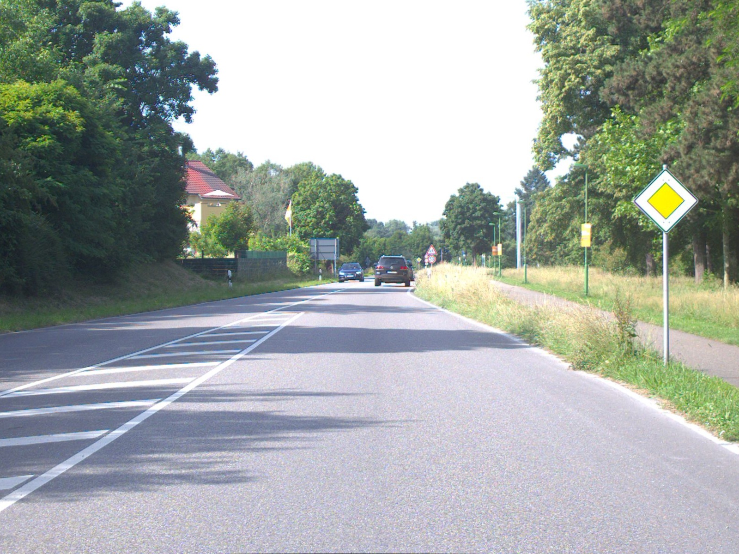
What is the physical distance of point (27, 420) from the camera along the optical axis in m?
14.8

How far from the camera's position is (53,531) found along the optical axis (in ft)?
29.0

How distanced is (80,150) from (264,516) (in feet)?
138

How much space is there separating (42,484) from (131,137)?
1916 inches

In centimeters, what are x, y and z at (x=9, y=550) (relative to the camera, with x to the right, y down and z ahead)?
(-188, 142, 826)

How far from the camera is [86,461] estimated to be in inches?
467

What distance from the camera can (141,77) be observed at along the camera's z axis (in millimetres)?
66927

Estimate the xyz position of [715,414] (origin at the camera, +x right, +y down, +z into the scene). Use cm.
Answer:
(332, 131, 1523)

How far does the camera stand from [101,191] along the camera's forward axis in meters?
50.6

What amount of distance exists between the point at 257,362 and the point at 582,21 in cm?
5000

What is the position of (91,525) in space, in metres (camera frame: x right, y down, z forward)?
(-1.61, 1.43, 9.15)

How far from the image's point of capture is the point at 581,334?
23775 millimetres

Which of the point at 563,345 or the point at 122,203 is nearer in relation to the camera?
the point at 563,345

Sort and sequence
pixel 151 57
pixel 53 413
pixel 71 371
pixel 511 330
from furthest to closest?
1. pixel 151 57
2. pixel 511 330
3. pixel 71 371
4. pixel 53 413

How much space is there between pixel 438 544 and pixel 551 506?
1.49m

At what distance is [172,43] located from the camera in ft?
221

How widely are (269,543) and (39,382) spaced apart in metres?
11.4

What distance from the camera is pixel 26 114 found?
4863 centimetres

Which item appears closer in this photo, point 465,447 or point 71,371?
point 465,447

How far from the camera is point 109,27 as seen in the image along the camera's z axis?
6622 cm

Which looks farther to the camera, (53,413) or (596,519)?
(53,413)

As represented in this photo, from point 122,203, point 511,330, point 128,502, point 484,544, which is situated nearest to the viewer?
point 484,544

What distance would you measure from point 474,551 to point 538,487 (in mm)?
2504
